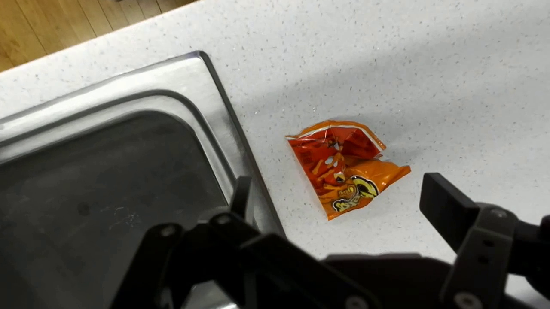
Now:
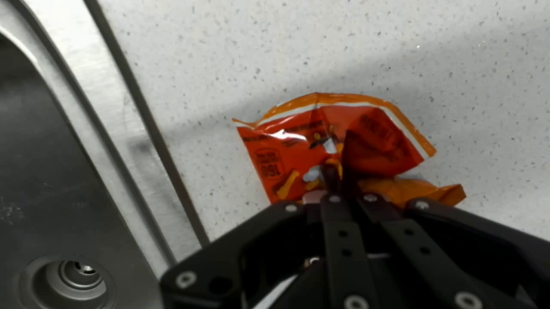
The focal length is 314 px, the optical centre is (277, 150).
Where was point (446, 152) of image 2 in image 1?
[391, 148]
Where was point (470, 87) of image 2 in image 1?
[404, 114]
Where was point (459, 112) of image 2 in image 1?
[400, 128]
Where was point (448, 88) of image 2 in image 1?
[392, 115]
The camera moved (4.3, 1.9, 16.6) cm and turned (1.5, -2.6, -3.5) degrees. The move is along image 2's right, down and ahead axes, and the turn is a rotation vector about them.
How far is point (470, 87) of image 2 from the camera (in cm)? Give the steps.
Match in image 1: (404, 114)
Lens distortion: small
Corrected for the turn = (404, 114) rotated by (-1.5, 2.6, 3.5) degrees = (422, 130)
Shift in x = 422 - 470 = -48 px
Pixels from centre = 422 - 277 = 145 px
Depth = (focal length * move right - pixels from centre * move ahead) / shift = (314 * 4.3 - 145 * 16.6) / (-48) = (1350.2 - 2407) / (-48) = -1056.8 / (-48) = 22.0 cm
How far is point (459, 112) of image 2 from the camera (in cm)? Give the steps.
Match in image 1: (400, 128)
Lens distortion: small
Corrected for the turn = (400, 128) rotated by (-1.5, 2.6, 3.5) degrees = (417, 144)
Shift in x = 417 - 459 = -42 px
Pixels from centre = 417 - 277 = 140 px
Depth = (focal length * move right - pixels from centre * move ahead) / shift = (314 * 4.3 - 140 * 16.6) / (-42) = (1350.2 - 2324) / (-42) = -973.8 / (-42) = 23.2 cm
